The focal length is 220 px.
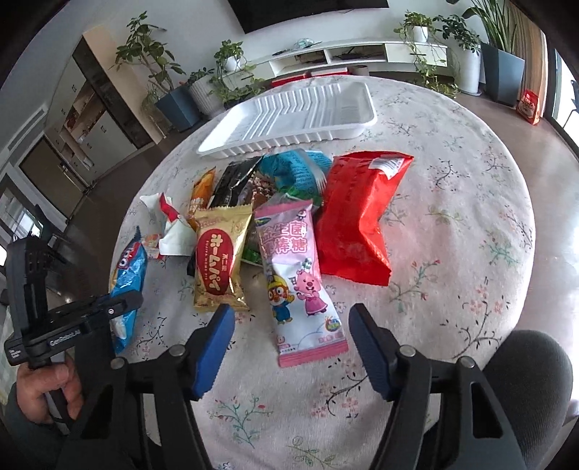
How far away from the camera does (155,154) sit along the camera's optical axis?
1937 millimetres

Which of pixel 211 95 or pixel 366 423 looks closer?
pixel 366 423

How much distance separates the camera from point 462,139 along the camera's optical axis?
0.186 m

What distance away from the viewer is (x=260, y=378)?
127mm

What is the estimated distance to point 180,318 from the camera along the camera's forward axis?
0.172 meters

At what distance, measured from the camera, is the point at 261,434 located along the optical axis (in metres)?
0.103

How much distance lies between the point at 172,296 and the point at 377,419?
198 millimetres

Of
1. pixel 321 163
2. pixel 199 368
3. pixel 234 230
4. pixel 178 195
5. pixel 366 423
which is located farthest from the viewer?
pixel 178 195

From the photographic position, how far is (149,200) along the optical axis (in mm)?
254

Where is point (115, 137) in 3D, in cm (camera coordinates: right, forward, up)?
(-245.4, 208.3, 160.3)

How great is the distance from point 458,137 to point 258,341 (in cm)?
31.3

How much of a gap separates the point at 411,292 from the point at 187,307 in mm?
179

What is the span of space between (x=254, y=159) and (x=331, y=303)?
15.6 cm

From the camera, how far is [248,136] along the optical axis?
31.6 centimetres

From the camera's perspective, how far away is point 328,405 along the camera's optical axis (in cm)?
10.5

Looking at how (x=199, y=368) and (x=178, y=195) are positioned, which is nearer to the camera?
(x=199, y=368)

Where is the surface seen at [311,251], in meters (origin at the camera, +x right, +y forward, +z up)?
(0.014, 0.142, 0.000)
